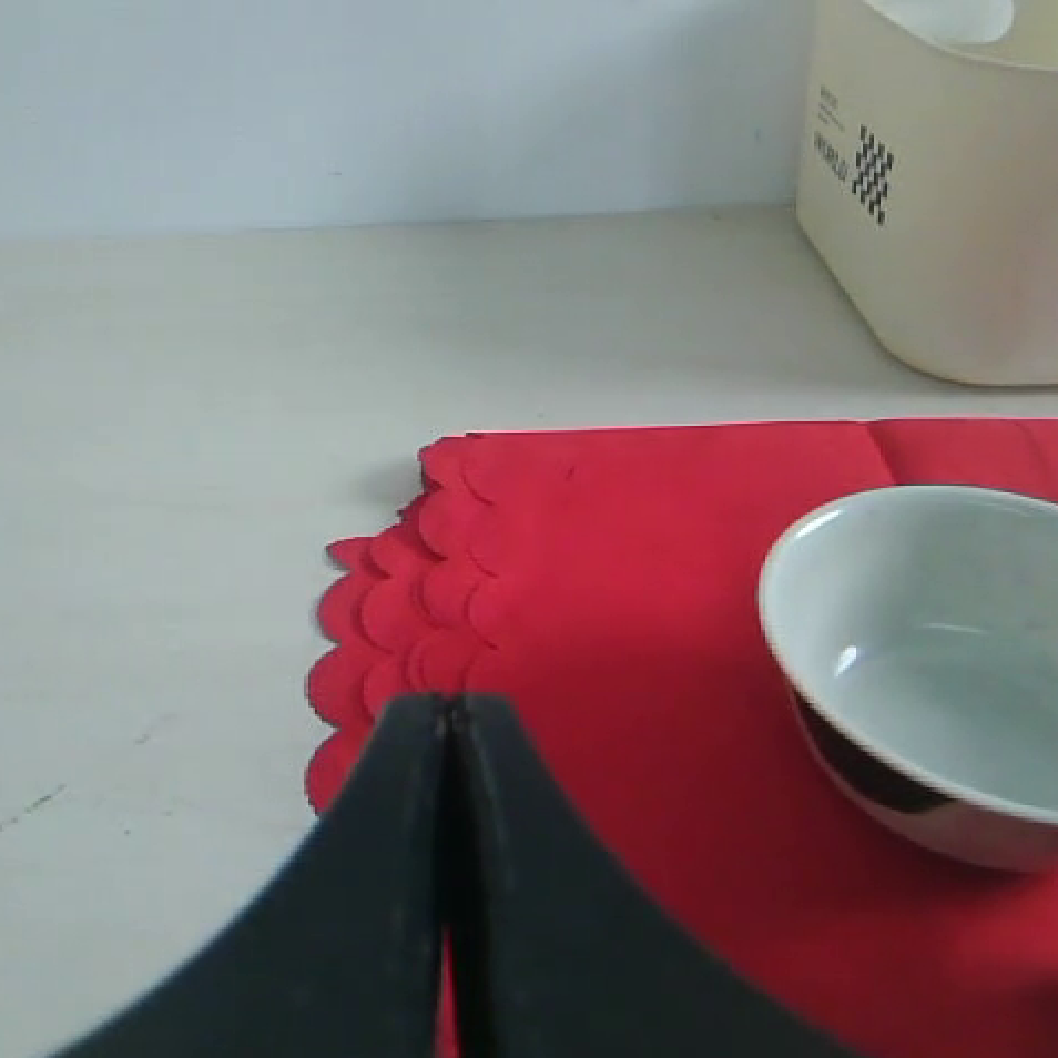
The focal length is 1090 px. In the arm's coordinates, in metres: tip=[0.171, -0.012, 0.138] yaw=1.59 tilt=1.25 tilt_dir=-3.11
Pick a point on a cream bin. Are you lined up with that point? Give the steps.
Cream bin: pixel (981, 222)
Going straight down, the gripper lands: below the image
Gap right in the image ≈ 0.214 m
Gap up in the image ≈ 0.342 m
Image right, in the arm's axes = (cos(yaw), sin(yaw)) = (cos(1.59), sin(1.59)) = (-0.019, 1.000)
Image up, in the arm's axes = (-sin(yaw), cos(yaw)) = (-1.000, -0.019)
Move = gap right × image right + gap up × image up = 0.214 × (-0.019, 1.000) + 0.342 × (-1.000, -0.019) = (-0.346, 0.208) m
New position = tip + move = (0.171, -0.012) + (-0.346, 0.208) = (-0.175, 0.196) m
Length of the move = √((-0.346)² + 0.208²) = 0.404 m
Lined up (within 0.02 m)? 0.404 ≥ 0.02, so no
